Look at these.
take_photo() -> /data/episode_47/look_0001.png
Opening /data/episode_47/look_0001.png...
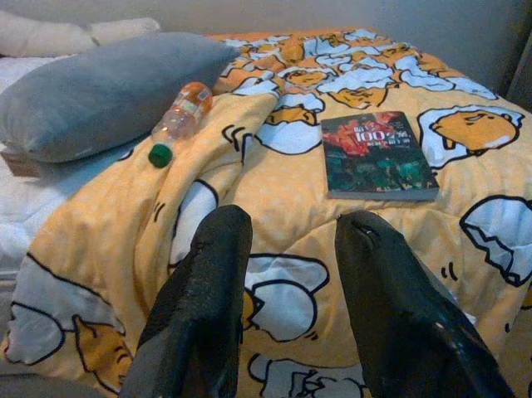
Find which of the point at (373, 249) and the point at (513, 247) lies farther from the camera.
It's the point at (513, 247).

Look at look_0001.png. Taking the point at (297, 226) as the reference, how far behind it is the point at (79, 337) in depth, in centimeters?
Roughly 9.5 cm.

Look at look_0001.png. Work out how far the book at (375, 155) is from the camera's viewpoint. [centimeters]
Approximately 51.9 cm.

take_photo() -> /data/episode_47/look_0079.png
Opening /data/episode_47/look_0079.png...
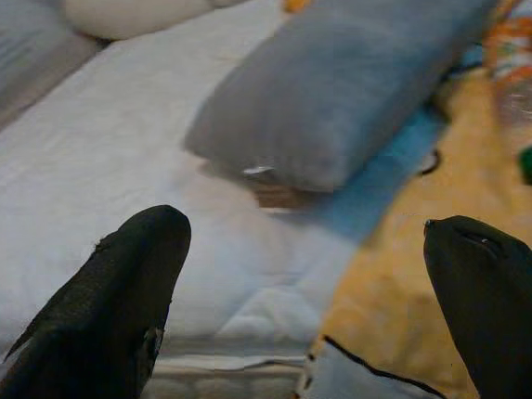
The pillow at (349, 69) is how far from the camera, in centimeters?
Roughly 34.0 cm.

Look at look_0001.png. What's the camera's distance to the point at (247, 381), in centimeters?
About 57.9 cm.

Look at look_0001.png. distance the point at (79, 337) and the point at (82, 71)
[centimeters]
Looks like 43.8 cm.

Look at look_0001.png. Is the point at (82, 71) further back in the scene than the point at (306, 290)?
yes

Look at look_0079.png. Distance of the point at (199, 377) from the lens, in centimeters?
It's roughly 43.5 cm from the lens.

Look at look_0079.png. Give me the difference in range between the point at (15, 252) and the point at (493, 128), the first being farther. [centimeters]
20.0 cm more distance.

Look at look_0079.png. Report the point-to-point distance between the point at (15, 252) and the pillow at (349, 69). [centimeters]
Close to 51.7 cm.

